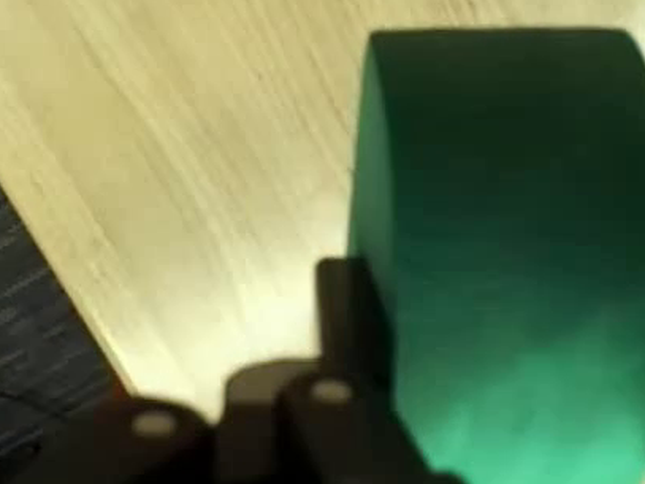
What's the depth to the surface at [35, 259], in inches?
62.2 inches
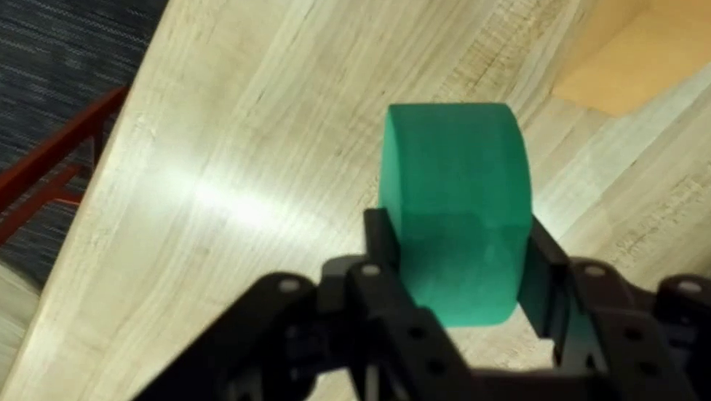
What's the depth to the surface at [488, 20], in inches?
9.9 inches
